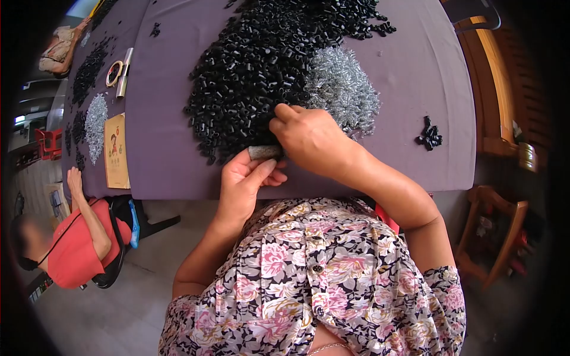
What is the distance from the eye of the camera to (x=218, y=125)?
29.5 centimetres

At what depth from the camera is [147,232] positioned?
0.734m

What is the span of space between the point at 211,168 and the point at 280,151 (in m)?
0.141

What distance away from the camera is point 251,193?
0.257 meters

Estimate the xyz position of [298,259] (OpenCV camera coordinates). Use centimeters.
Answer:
(1.8, 8.0, 19.4)

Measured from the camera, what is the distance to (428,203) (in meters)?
0.221

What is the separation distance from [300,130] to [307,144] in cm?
1.9

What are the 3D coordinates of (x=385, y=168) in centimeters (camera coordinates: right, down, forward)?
(14.5, -2.8, 22.7)

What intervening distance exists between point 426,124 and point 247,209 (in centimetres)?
38.4

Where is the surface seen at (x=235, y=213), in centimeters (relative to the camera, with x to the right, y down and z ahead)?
(-6.8, 3.7, 25.7)

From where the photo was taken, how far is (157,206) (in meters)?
0.992

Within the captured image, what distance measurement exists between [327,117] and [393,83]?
188mm

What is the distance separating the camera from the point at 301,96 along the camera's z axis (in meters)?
0.252

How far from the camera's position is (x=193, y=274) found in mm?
279

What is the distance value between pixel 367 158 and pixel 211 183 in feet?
0.899

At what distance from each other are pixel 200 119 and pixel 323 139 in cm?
22.6

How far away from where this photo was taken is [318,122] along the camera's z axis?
0.716 feet

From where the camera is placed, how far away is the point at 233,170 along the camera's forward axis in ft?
0.854
